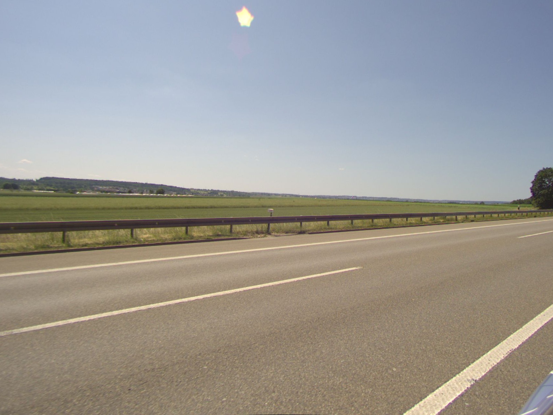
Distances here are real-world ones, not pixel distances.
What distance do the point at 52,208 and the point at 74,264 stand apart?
58241 mm

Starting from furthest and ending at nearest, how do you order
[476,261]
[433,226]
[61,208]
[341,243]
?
[61,208] > [433,226] > [341,243] > [476,261]

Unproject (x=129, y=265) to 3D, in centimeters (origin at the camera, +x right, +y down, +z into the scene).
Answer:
(-344, 131, 819)

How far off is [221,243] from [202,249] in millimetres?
1586

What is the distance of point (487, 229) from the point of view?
65.8 feet

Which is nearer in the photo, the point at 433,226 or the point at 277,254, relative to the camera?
the point at 277,254

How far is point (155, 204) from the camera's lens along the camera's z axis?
70.0m

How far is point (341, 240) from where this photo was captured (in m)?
13.6

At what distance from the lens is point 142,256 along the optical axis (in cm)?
958

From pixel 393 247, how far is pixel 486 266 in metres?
3.67

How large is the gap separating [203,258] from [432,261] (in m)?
5.99

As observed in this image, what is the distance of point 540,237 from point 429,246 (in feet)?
25.1

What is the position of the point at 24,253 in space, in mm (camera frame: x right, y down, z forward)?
(-6806, 1195, 9483)

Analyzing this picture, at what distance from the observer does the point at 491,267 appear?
314 inches

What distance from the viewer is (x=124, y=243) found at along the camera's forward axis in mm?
11240

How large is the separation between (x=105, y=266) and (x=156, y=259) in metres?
1.34

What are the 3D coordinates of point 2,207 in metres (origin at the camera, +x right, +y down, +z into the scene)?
(-41.16, 0.03, 52.91)

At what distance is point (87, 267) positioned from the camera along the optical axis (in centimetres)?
791

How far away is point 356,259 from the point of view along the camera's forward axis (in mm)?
9118

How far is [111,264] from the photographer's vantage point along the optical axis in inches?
328

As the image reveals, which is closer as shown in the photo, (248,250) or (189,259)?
(189,259)

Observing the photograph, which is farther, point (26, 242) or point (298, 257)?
point (26, 242)

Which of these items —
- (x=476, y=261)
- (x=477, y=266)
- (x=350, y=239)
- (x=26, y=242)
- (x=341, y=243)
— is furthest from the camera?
(x=350, y=239)
